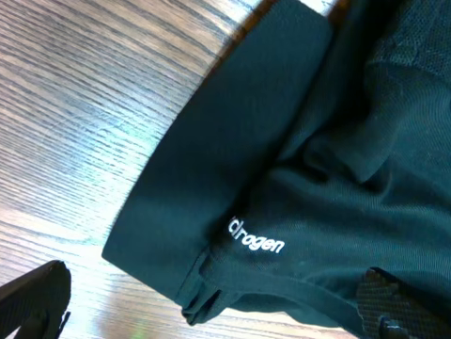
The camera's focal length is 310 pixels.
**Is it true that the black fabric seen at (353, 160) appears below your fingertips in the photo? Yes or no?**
No.

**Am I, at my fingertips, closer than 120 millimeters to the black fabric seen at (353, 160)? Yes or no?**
Yes.

